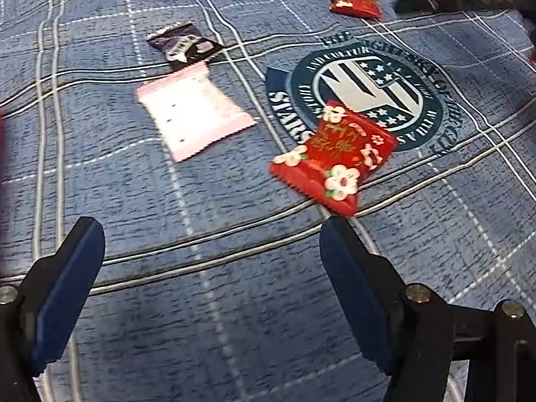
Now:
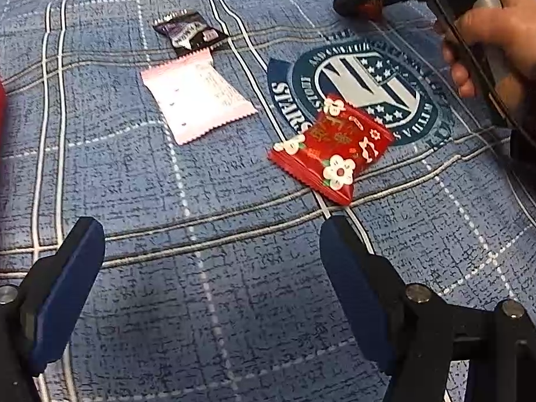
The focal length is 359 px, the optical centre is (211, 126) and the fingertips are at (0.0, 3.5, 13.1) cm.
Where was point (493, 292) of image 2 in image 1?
[505, 294]
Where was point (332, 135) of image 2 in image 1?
[333, 143]
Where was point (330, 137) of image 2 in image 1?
[332, 146]
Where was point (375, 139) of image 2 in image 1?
[378, 144]
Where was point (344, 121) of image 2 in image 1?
[345, 128]
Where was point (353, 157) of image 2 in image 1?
[356, 166]
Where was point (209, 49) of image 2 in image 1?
[204, 61]
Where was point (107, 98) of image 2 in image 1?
[103, 116]
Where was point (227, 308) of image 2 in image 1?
[235, 327]
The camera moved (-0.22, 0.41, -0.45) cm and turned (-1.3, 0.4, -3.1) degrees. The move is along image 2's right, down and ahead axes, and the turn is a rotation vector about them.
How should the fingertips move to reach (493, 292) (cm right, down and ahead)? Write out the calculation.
Same point in image 1: (505, 294)
Lens distortion: too large to triangulate
Estimated depth ~ 13.7 cm
Right of the camera ~ 15.6 cm
Down from the camera ~ 9.2 cm
Offset = (right, down, depth) - fingertips = (15.6, 9.2, 13.7) - (0.0, 3.5, 13.1) = (15.6, 5.7, 0.6) cm
If I closed now, would that point be between the fingertips? no
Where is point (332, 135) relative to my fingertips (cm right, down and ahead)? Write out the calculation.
Same point in image 1: (333, 143)
Lens distortion: small
Corrected for the turn = (333, 143) rotated by (1.3, -0.4, 3.1) degrees = (329, 141)
Parallax in y = 141 - 135 = 6 px, too small to triangulate
Estimated depth ~ 20.3 cm
Right of the camera ~ 7.1 cm
Down from the camera ~ 0.5 cm
Offset = (right, down, depth) - fingertips = (7.1, 0.5, 20.3) - (0.0, 3.5, 13.1) = (7.1, -3.0, 7.2) cm
If I closed now, would that point be between the fingertips? no
